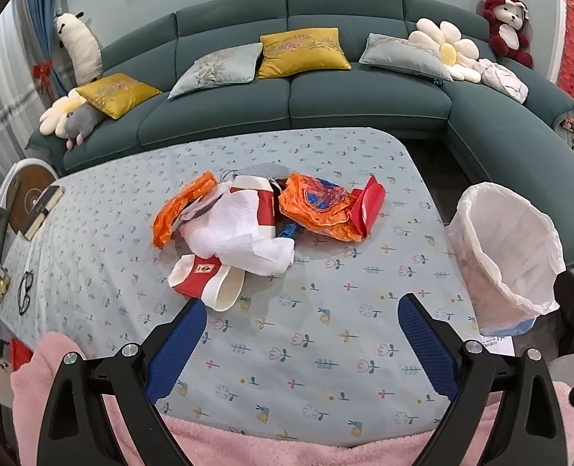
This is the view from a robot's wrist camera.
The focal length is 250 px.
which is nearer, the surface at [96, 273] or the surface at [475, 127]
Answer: surface at [96, 273]
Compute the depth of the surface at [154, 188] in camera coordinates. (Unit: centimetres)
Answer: 46.8
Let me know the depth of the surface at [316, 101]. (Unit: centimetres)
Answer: 83.2
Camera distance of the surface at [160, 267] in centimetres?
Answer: 34.0
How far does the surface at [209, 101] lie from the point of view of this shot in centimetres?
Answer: 87.9
